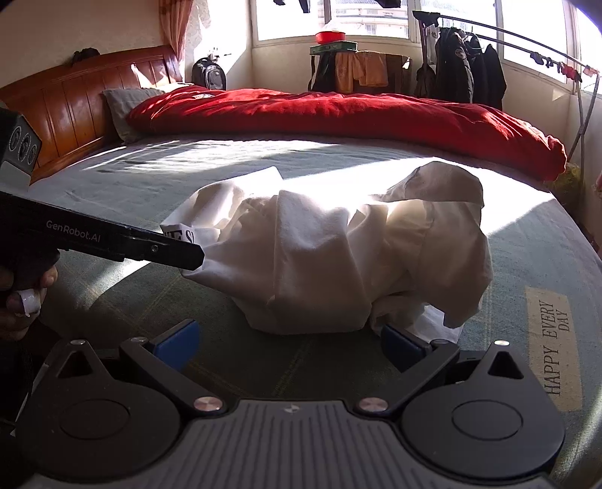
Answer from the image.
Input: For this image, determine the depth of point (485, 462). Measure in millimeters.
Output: I'd say 32 mm.
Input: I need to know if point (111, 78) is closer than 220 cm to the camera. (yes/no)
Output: yes
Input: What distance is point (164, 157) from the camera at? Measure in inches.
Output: Roughly 29.2 in.
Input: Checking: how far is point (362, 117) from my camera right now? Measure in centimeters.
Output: Around 72.0 cm.
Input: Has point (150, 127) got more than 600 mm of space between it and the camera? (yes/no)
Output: yes
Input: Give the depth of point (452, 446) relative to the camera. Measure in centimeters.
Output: It's about 3.9 cm away.
